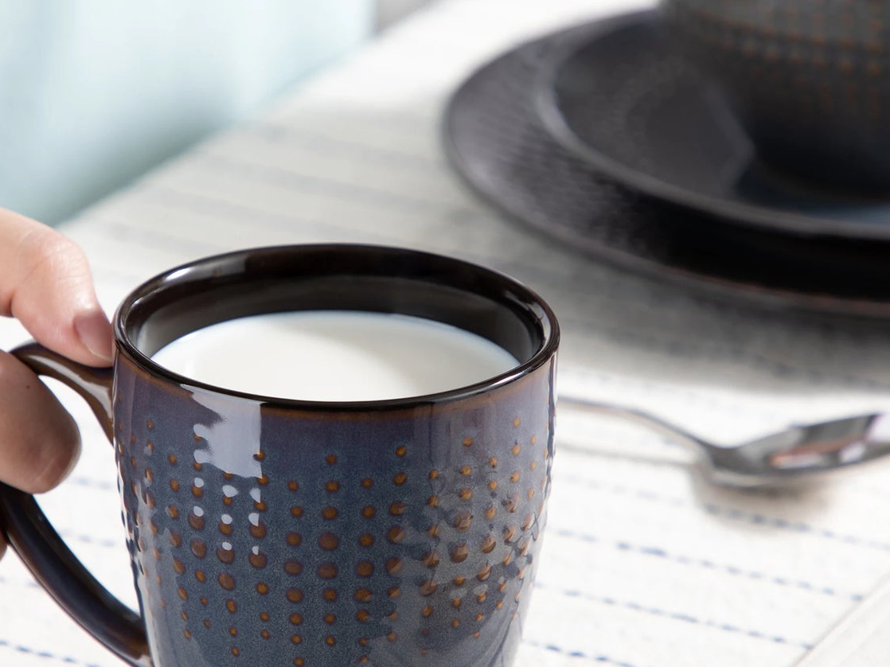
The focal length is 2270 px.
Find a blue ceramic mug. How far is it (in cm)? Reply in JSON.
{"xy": [315, 539], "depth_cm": 43.0}
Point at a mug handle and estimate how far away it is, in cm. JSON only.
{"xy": [50, 543], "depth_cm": 48.4}
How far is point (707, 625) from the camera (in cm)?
54.8
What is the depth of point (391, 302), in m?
0.482
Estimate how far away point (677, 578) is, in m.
0.569
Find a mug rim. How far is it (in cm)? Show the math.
Pixel: (338, 405)
Endpoints: (114, 322), (559, 333)
Span in pixels = sqrt((559 - 114)^2 + (333 - 322)^2) = 445 px
True span ≈ 8.9 cm
Depth = focal length * true span / span in pixels = 2270 * 8.9 / 445 = 45.4 cm
